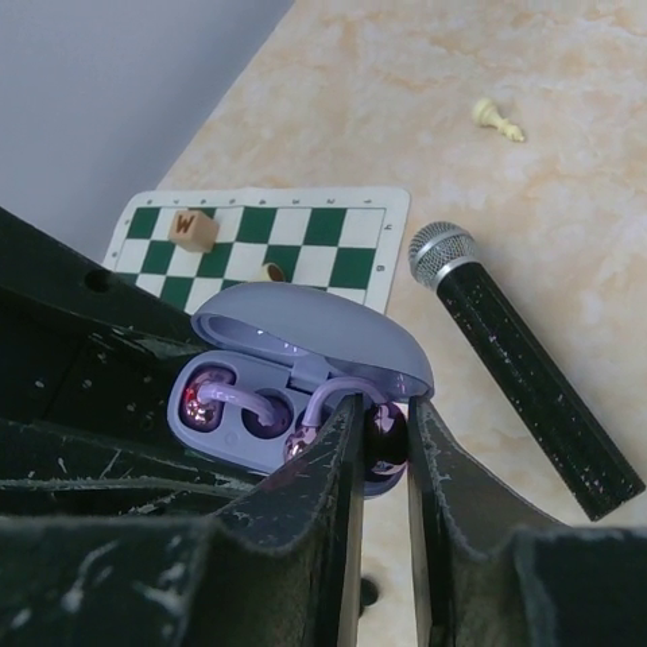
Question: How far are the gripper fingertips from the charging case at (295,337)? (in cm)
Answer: The gap is 3 cm.

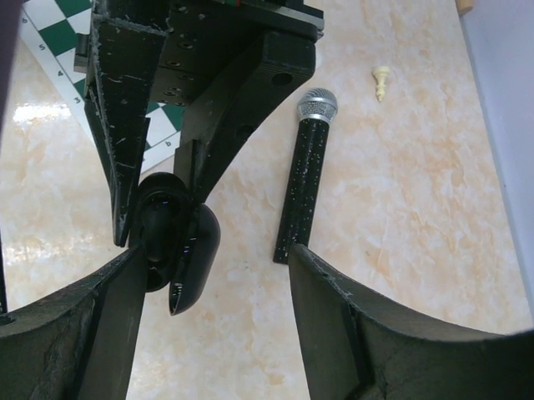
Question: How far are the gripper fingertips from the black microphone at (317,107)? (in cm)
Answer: The gap is 35 cm.

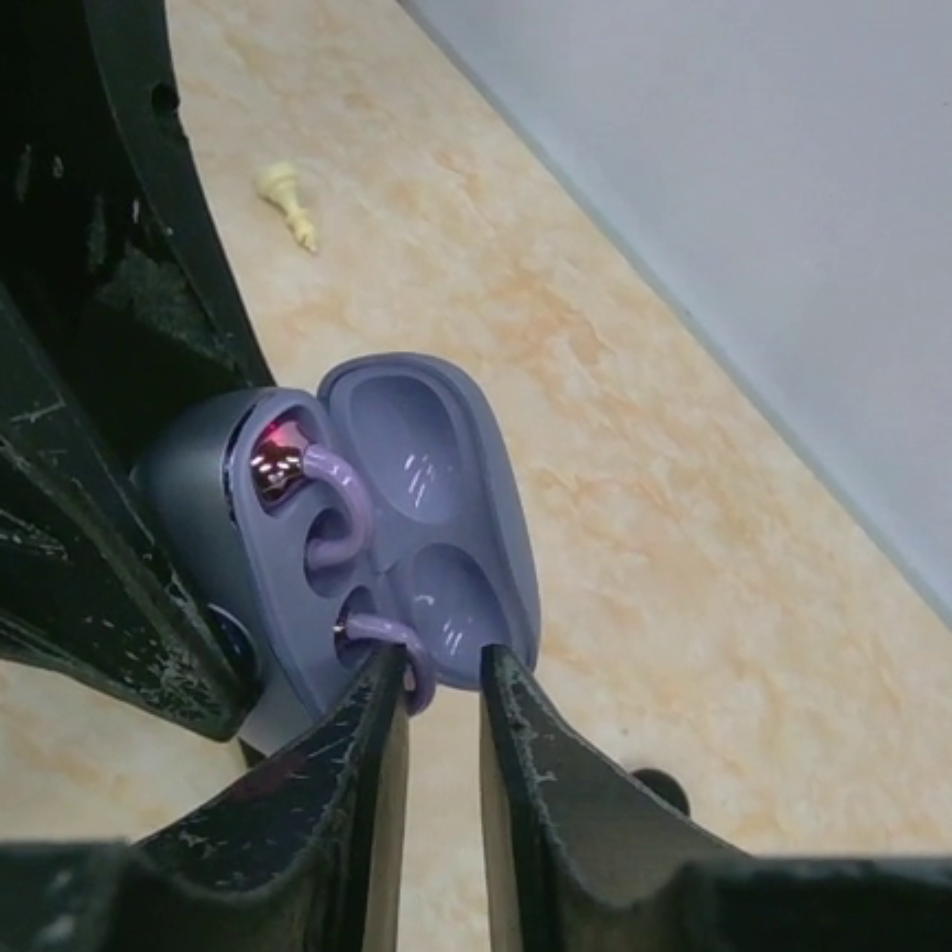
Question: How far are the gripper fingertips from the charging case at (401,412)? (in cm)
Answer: The gap is 4 cm.

